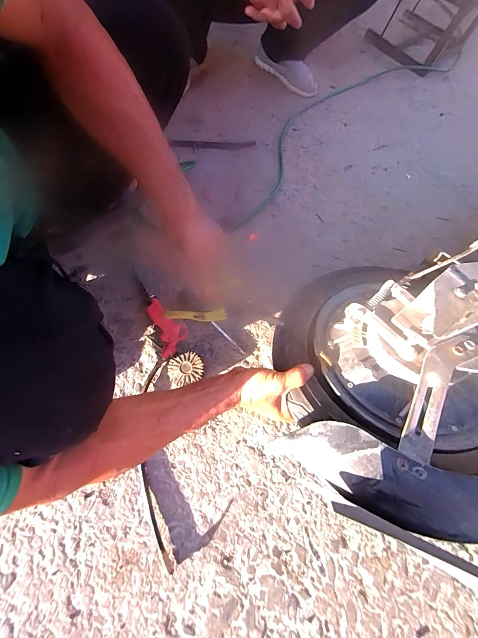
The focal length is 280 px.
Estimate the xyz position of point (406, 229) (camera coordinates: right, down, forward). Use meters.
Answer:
(0.452, -0.258, 0.788)

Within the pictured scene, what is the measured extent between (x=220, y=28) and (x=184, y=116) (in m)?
0.470

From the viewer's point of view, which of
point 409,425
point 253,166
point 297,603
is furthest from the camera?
point 253,166

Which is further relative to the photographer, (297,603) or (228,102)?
(228,102)

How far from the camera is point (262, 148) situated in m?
0.822

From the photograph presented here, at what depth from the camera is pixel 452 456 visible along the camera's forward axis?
14.05 inches

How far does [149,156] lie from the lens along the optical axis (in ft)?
1.064

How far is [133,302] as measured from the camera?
1.988ft

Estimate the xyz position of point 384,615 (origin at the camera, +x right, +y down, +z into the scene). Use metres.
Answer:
(0.231, 0.477, 0.533)

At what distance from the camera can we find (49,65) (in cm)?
25.5

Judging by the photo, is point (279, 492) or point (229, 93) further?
point (229, 93)

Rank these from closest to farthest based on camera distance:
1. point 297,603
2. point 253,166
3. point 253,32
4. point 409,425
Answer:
point 409,425
point 297,603
point 253,166
point 253,32

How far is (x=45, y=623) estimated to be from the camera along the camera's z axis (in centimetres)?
44.7

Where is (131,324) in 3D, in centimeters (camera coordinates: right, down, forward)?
(-24.1, 0.5, 59.6)

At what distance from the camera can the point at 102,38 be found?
260mm

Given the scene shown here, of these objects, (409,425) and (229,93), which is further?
(229,93)

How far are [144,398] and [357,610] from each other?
50.8 centimetres

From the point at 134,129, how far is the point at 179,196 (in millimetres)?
93

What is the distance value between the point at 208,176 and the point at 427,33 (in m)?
1.202

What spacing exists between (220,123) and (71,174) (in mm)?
507

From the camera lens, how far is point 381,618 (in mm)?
531

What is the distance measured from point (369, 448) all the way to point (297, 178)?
0.725 m

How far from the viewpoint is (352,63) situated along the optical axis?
40.54 inches
